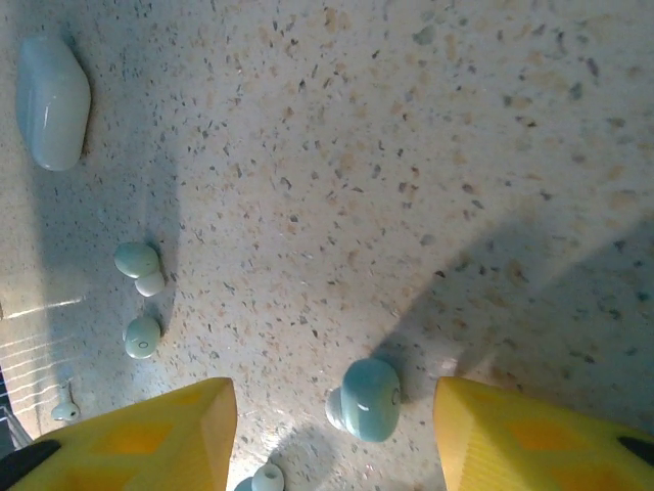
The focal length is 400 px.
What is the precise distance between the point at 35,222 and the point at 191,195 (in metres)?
0.220

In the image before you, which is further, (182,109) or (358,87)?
(182,109)

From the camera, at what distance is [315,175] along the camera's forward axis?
10.9cm

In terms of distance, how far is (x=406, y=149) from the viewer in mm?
90

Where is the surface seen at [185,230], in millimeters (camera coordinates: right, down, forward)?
(-57, -8, 158)

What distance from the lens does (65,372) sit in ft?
1.072

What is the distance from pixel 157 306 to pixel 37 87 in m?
0.111

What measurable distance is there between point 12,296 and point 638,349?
49.9cm

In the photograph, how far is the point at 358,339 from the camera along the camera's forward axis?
11.1 centimetres

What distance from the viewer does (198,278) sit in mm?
160

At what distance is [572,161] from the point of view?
7.0cm

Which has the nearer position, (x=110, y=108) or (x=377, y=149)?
(x=377, y=149)

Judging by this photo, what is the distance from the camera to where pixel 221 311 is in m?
0.154

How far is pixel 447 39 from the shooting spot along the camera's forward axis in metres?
0.080

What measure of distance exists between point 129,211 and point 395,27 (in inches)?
5.99

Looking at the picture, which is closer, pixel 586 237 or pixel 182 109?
pixel 586 237

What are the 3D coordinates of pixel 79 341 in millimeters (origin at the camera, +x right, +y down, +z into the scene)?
(-179, 66, 284)

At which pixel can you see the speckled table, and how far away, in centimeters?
(429, 153), 8.7 centimeters
